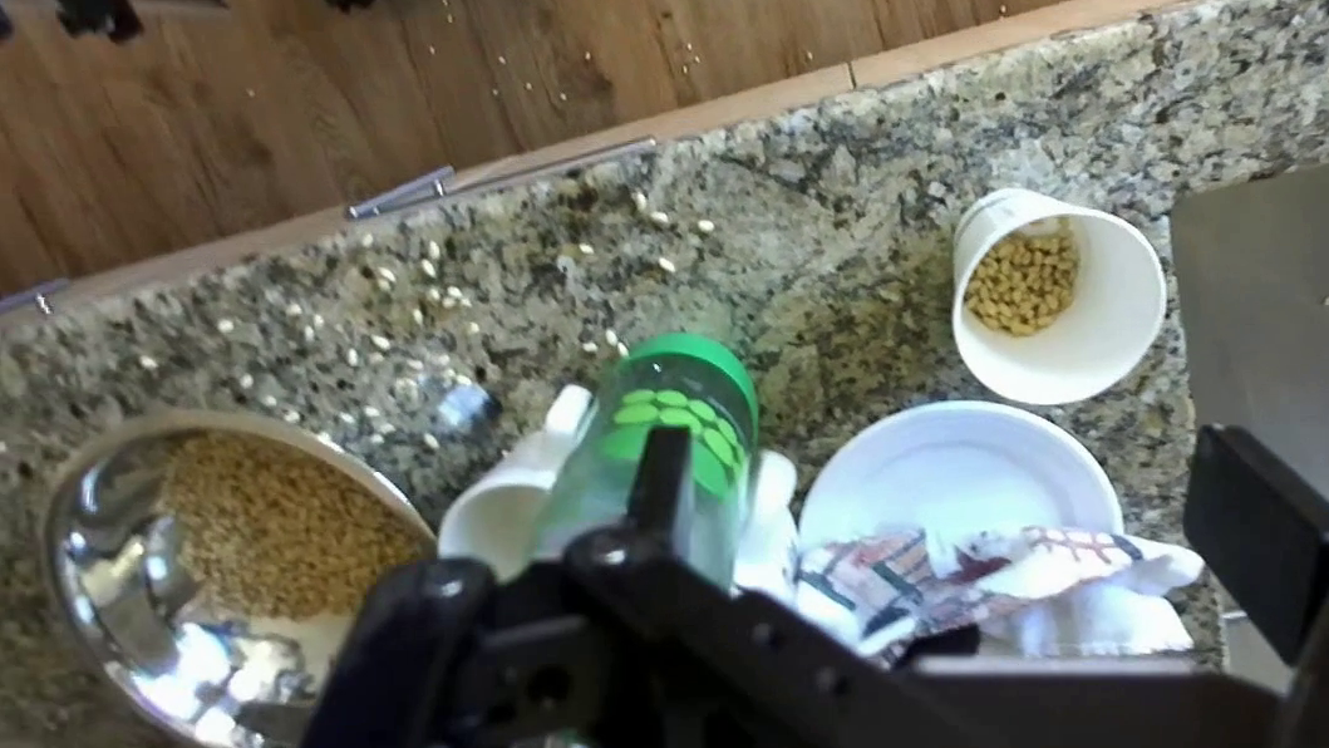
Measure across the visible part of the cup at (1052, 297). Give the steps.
Actual size: about 10.7 cm
Opposite edges: (1022, 402), (1080, 206)
Size in pixels = sqrt((1080 - 1022)^2 + (402 - 206)^2) = 204 px
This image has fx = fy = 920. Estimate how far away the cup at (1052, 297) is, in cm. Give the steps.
Depth = focal length * actual size / size in pixels = 920 * 10.7 / 204 = 48.3 cm
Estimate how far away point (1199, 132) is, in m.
0.46
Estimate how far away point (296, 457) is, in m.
0.52
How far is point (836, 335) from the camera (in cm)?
50.8
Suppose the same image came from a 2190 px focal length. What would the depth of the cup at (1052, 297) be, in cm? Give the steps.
Depth = focal length * actual size / size in pixels = 2190 * 10.7 / 204 = 114.9 cm
